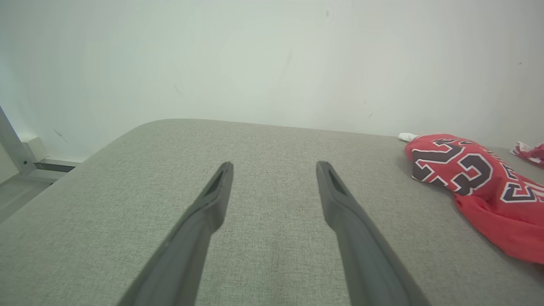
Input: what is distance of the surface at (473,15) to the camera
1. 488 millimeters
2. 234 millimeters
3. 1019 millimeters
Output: 1. 488 millimeters
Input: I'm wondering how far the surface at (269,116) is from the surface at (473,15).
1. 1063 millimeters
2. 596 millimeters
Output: 2. 596 millimeters
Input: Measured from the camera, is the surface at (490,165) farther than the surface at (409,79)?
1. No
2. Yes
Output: 1. No
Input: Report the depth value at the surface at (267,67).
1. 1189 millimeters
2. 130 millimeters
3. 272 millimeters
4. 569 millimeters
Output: 4. 569 millimeters
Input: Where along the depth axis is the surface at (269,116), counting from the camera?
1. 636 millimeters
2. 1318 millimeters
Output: 1. 636 millimeters
